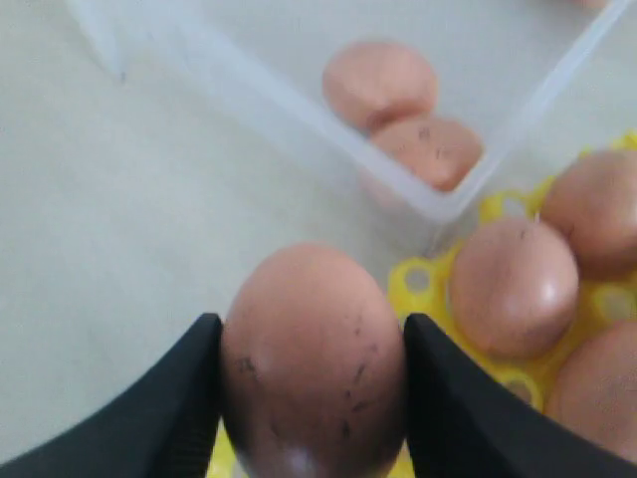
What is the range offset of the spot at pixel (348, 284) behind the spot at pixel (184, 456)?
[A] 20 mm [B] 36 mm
[A] 20 mm
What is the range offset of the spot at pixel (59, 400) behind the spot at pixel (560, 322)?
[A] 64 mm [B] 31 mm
[A] 64 mm
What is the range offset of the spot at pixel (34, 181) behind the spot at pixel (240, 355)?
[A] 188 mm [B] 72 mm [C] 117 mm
[A] 188 mm
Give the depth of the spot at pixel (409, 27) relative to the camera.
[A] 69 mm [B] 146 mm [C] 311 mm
[C] 311 mm
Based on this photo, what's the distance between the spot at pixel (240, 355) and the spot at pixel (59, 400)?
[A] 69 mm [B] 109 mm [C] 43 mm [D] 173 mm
[D] 173 mm
